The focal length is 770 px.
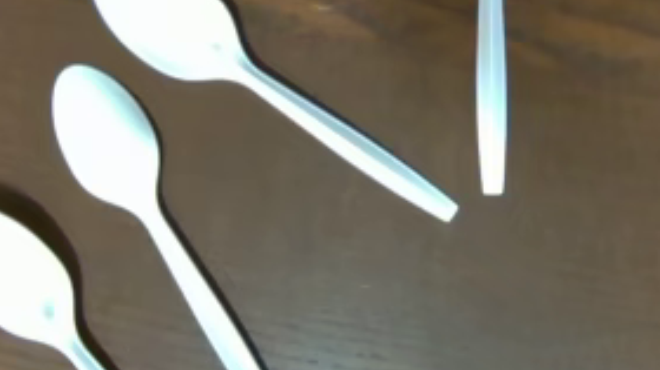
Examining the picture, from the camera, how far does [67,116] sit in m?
0.321

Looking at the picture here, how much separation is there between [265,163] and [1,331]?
0.431ft

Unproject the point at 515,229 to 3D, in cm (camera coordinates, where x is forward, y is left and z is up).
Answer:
(30.2, -7.5, -1.8)

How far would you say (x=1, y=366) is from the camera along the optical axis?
33.0 centimetres

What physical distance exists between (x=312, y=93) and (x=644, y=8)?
0.449ft

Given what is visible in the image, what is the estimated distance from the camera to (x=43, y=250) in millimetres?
318

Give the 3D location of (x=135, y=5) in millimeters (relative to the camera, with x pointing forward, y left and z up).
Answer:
(311, 75, 70)

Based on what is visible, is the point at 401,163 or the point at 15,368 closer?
the point at 401,163

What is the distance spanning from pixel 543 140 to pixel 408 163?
0.179ft

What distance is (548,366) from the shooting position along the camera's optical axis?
0.300m

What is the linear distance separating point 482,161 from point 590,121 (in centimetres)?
4.6

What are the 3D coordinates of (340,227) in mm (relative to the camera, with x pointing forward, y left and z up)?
(311, -5, -17)

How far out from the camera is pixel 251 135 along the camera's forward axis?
31.6cm

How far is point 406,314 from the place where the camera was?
1.009ft

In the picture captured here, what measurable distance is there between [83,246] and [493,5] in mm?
193

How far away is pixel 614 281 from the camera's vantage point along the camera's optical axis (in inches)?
11.69

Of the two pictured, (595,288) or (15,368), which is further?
(15,368)

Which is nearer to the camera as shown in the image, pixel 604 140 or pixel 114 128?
pixel 604 140

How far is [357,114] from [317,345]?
0.095 meters

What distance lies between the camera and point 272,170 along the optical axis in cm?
31.5

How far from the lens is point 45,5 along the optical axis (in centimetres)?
32.7
